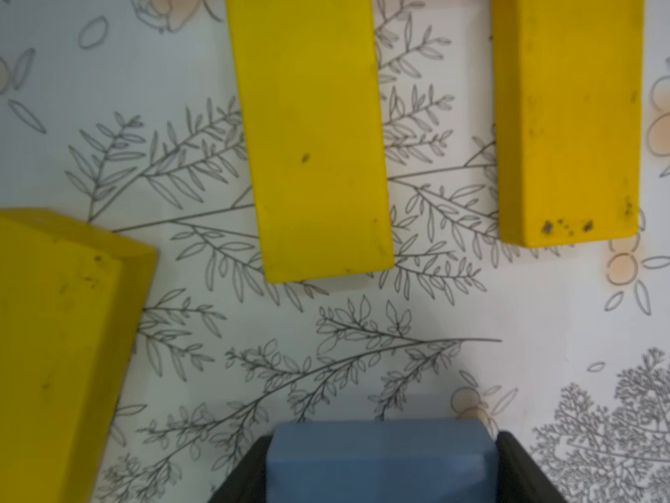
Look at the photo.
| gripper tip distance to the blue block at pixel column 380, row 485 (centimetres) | 1.2 |
